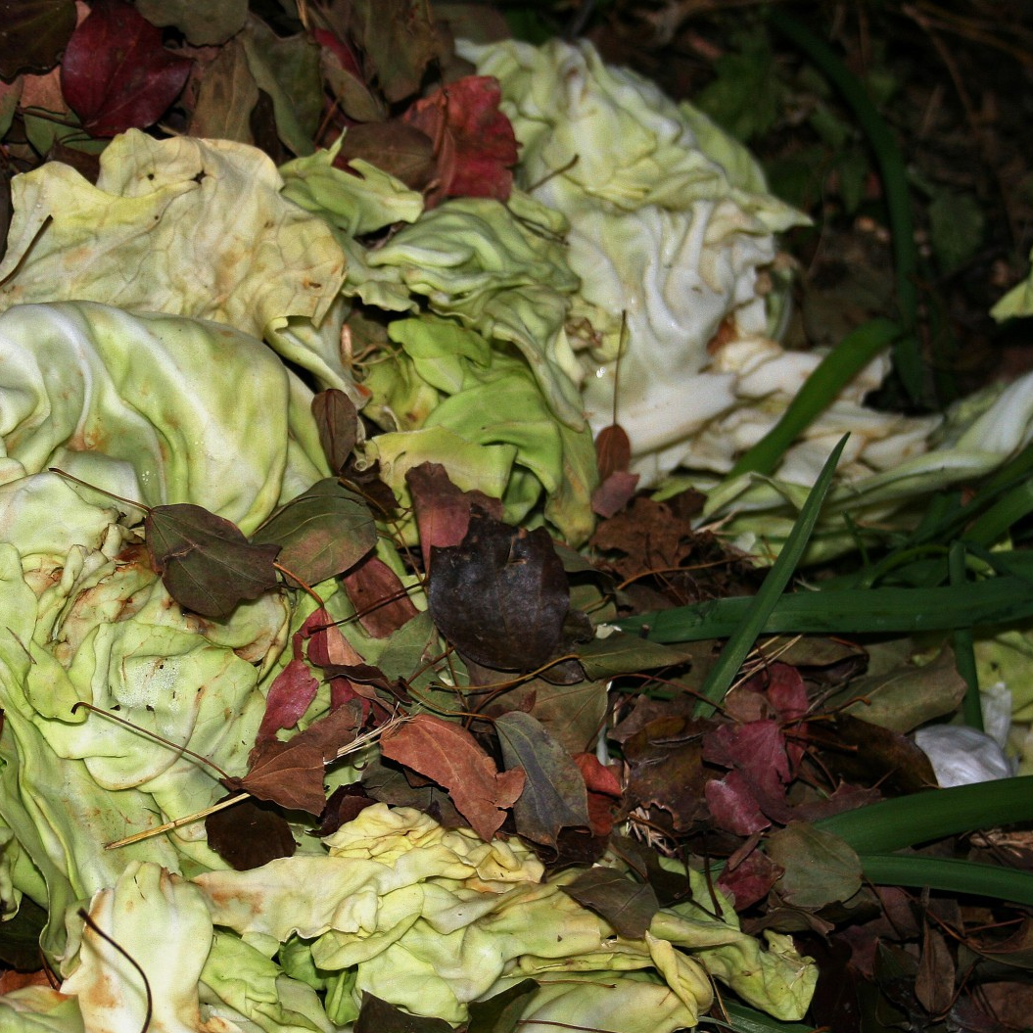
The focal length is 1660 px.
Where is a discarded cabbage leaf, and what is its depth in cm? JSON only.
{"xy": [170, 235], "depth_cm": 67.4}
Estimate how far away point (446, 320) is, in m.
0.721
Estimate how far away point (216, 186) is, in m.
0.678
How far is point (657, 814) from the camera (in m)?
0.673
